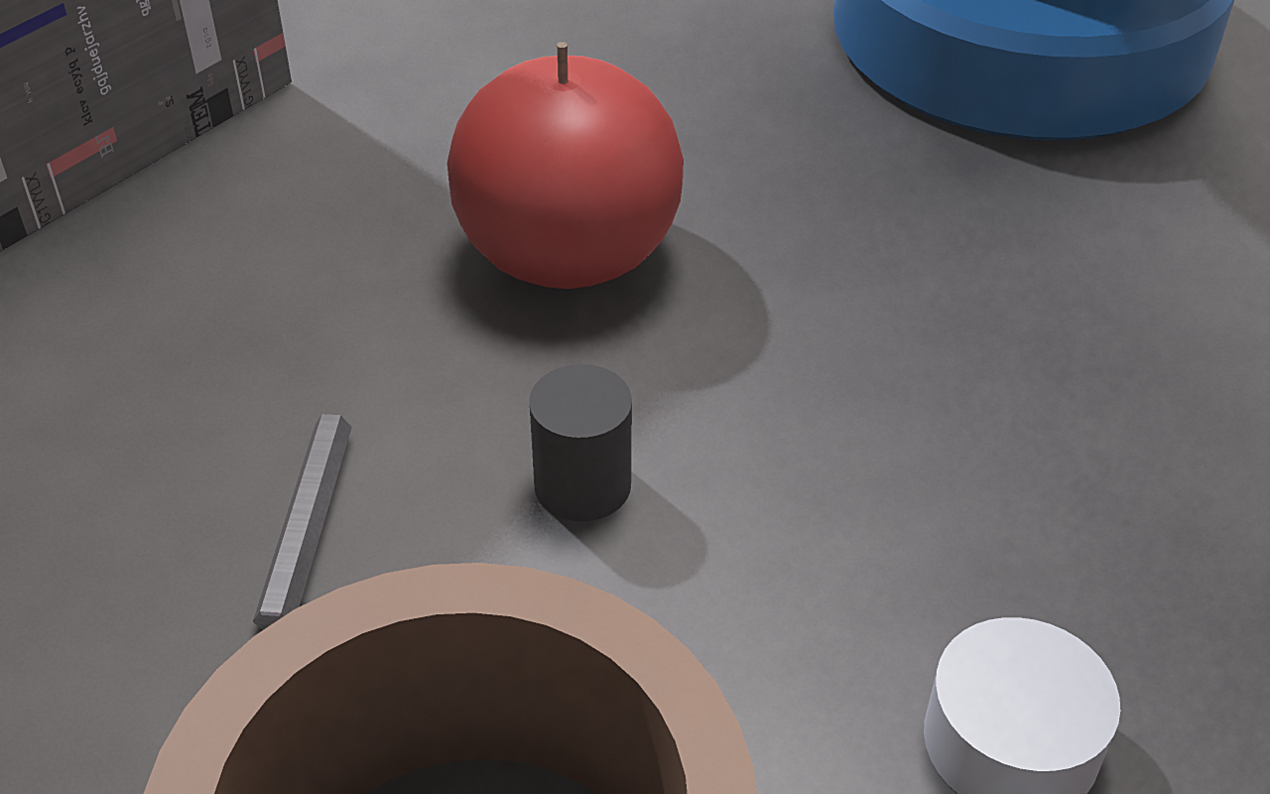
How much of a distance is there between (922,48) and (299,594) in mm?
238

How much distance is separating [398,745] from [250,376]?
122 millimetres

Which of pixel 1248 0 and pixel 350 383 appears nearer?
pixel 350 383

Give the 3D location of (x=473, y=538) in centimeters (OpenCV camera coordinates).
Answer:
(-3.6, 3.2, 34.9)

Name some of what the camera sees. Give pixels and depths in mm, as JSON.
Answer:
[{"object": "cap", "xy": [1020, 711], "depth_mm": 298}]

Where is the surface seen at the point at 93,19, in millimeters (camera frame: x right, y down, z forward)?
(-140, -98, 405)

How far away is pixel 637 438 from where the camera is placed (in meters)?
0.371

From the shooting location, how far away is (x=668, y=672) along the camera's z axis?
0.875ft

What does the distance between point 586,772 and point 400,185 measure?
0.651ft

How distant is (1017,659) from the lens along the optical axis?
306mm

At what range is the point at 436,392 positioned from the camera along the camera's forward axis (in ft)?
1.250

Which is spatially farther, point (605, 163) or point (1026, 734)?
point (605, 163)

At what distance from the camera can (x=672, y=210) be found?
39.0 centimetres

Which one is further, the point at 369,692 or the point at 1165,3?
the point at 1165,3

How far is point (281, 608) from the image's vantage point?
12.81 inches

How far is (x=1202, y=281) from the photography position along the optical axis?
16.22 inches

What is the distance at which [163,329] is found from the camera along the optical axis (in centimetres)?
39.6
